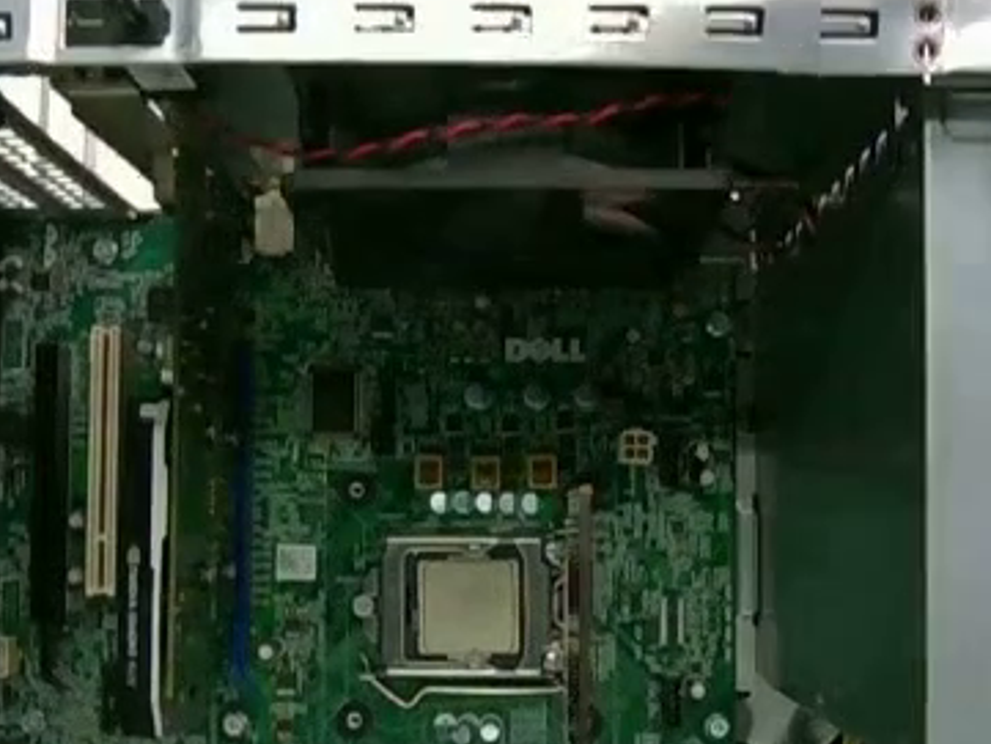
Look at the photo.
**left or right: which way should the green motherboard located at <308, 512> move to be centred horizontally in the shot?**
Right.

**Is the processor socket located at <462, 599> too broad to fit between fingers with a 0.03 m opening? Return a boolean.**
True

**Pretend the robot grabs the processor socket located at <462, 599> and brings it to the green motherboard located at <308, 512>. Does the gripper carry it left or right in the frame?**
Left.

